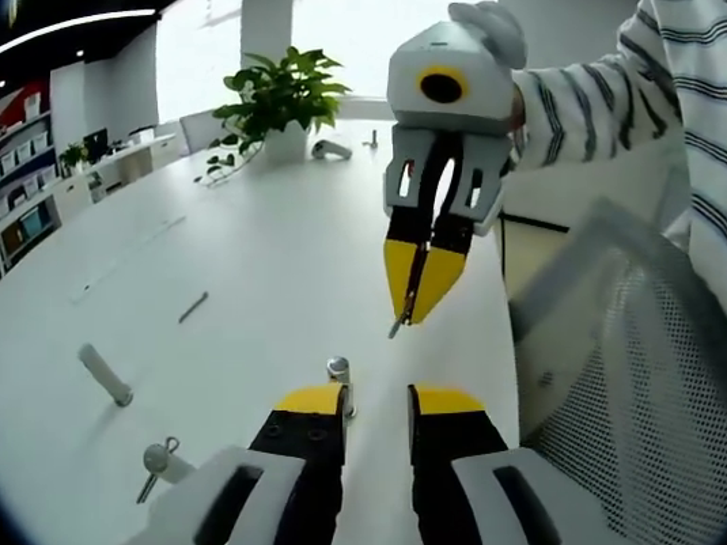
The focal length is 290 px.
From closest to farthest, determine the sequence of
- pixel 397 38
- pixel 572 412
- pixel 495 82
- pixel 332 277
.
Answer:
pixel 495 82, pixel 572 412, pixel 332 277, pixel 397 38

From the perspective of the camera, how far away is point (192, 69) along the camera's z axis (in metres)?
2.40

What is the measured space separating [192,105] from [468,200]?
155.18 inches

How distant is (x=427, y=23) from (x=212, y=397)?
2.55m

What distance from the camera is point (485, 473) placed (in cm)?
5.2

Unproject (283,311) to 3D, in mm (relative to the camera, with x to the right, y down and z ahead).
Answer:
(-83, 41, 289)

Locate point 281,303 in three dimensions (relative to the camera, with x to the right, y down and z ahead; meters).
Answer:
(-0.087, 0.034, 0.299)

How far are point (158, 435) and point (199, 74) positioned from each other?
12.588ft

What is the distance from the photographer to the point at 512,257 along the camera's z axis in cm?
164.9

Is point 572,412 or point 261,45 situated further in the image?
point 261,45

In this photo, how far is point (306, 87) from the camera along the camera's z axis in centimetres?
67.6

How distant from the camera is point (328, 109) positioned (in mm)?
751

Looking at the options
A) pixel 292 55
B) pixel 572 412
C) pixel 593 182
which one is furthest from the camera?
pixel 593 182

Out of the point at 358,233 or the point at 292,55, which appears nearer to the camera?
the point at 358,233

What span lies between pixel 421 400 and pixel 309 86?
0.82 meters

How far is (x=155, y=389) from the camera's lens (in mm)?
196

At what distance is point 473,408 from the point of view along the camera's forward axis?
8.4 cm

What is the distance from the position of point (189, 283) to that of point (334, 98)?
76.7cm

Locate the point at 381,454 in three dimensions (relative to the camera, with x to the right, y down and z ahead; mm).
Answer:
(11, 128, 171)

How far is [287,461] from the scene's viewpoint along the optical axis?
5.8cm

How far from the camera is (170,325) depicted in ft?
0.86

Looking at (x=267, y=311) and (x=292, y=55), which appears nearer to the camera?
(x=267, y=311)

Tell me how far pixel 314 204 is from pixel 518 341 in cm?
40.7
